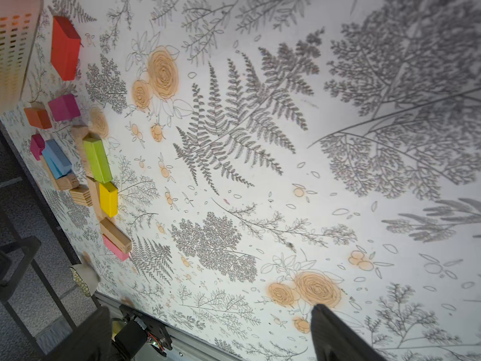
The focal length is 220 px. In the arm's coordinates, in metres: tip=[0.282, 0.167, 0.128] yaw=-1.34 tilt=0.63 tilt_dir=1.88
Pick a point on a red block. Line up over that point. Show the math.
Red block: at (65, 38)
Where the gripper would land: (294, 199)
Offset right in the picture ≈ -0.273 m
Offset up in the picture ≈ 0.116 m
Picture right, in the arm's axes = (cos(yaw), sin(yaw)) = (cos(-1.34), sin(-1.34)) = (0.229, -0.973)
Picture up, in the arm's axes = (-sin(yaw), cos(yaw)) = (0.973, 0.229)
Move = offset right · picture right + offset up · picture up = -0.273 · (0.229, -0.973) + 0.116 · (0.973, 0.229) = (0.050, 0.292) m
Goal = tip + move = (0.282, 0.167) + (0.050, 0.292) = (0.332, 0.459) m
Distance to move = √(0.050² + 0.292²) = 0.296 m
Lined up before moving (within 0.02 m)? 0.296 ≥ 0.02, so no
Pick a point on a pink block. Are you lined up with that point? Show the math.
Pink block: at (63, 106)
Where the gripper would land: (294, 199)
Offset right in the picture ≈ -0.331 m
Offset up in the picture ≈ 0.043 m
Picture right, in the arm's axes = (cos(yaw), sin(yaw)) = (cos(-1.34), sin(-1.34)) = (0.229, -0.973)
Picture up, in the arm's axes = (-sin(yaw), cos(yaw)) = (0.973, 0.229)
Move = offset right · picture right + offset up · picture up = -0.331 · (0.229, -0.973) + 0.043 · (0.973, 0.229) = (-0.034, 0.332) m
Goal = tip + move = (0.282, 0.167) + (-0.034, 0.332) = (0.248, 0.499) m
Distance to move = √((-0.034)² + 0.332²) = 0.334 m
Lined up (within 0.02 m)? 0.334 ≥ 0.02, so no
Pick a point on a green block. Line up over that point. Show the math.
Green block: at (93, 145)
Where the gripper would land: (294, 199)
Offset right in the picture ≈ -0.279 m
Offset up in the picture ≈ -0.003 m
Picture right, in the arm's axes = (cos(yaw), sin(yaw)) = (cos(-1.34), sin(-1.34)) = (0.229, -0.973)
Picture up, in the arm's axes = (-sin(yaw), cos(yaw)) = (0.973, 0.229)
Move = offset right · picture right + offset up · picture up = -0.279 · (0.229, -0.973) + (-0.003) · (0.973, 0.229) = (-0.067, 0.271) m
Goal = tip + move = (0.282, 0.167) + (-0.067, 0.271) = (0.215, 0.438) m
Distance to move = √((-0.067)² + 0.271²) = 0.279 m
Lined up before moving (within 0.02 m)? 0.279 ≥ 0.02, so no
